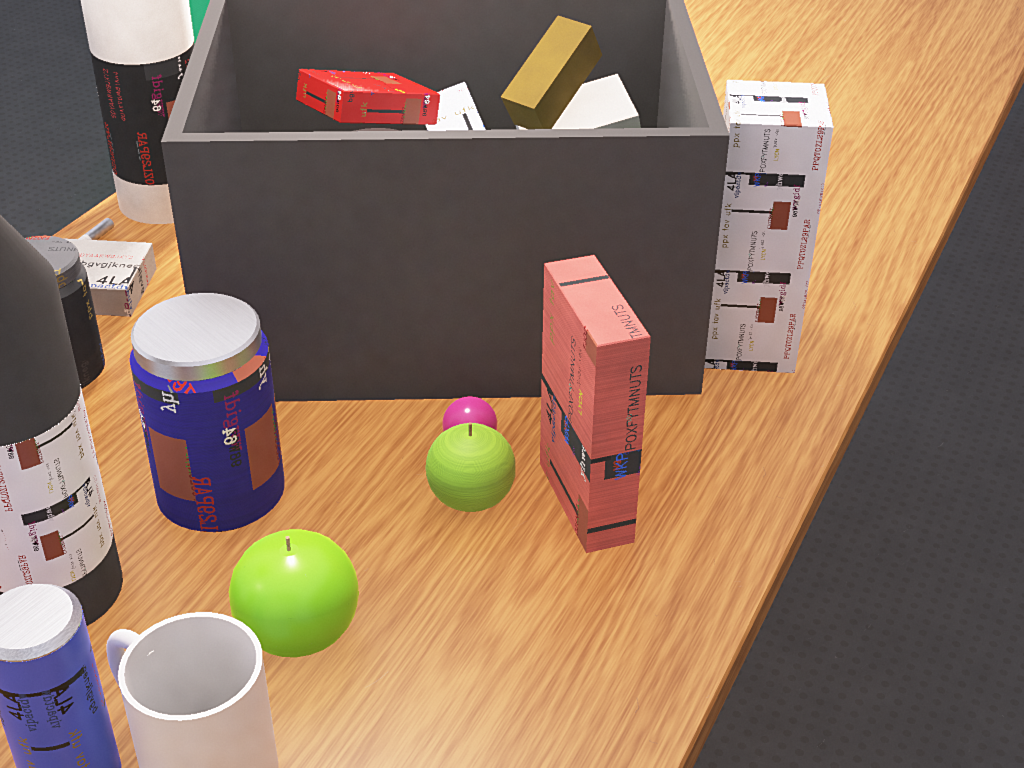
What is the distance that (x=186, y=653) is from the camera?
788 millimetres

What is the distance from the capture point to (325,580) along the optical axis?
0.837 m

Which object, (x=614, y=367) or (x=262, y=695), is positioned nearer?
(x=262, y=695)

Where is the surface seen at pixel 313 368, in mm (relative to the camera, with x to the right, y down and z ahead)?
(-148, -12, 1058)

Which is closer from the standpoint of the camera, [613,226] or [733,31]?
[613,226]

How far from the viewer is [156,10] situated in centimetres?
117.0

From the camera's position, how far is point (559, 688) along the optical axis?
33.59 inches

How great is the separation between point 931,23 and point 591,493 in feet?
3.260

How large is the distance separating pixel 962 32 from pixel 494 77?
0.713 m

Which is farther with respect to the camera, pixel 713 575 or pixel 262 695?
pixel 713 575

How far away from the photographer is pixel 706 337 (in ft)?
3.457

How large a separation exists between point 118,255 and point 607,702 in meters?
0.598

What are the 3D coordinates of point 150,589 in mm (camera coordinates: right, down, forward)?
(-234, 133, 917)

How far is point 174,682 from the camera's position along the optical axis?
0.796m

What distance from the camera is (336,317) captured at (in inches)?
40.59

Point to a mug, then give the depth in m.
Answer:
(191,683), 0.803 m

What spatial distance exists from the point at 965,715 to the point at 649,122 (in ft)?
2.926

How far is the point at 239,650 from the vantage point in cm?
78.1

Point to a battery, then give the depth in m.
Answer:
[99,230], 1.257 m
